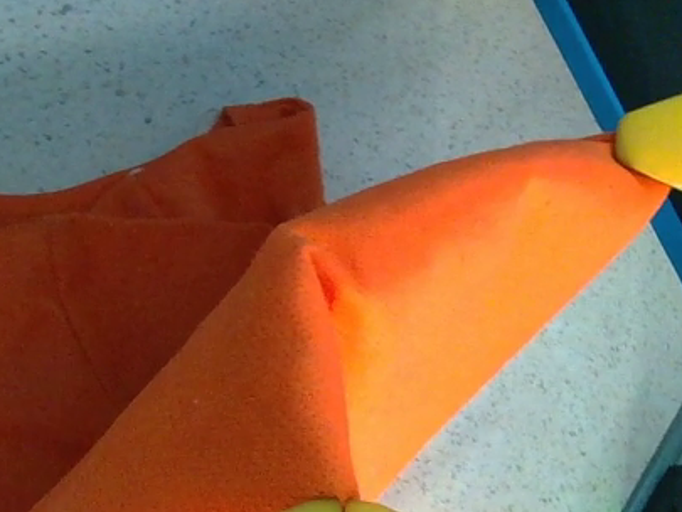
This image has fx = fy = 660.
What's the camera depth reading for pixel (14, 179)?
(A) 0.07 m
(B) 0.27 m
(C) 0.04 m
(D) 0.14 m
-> (B)
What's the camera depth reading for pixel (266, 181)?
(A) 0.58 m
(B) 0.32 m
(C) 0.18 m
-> (B)
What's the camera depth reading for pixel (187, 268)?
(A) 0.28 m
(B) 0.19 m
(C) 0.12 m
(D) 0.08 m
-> (A)
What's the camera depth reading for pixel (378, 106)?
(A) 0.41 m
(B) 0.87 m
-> (A)
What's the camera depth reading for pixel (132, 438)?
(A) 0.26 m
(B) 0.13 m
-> (B)
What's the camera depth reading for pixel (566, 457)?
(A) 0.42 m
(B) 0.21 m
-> (A)
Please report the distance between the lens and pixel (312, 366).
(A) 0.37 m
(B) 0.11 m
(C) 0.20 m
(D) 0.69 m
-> (B)
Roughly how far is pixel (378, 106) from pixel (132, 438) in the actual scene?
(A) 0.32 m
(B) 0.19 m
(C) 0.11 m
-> (A)
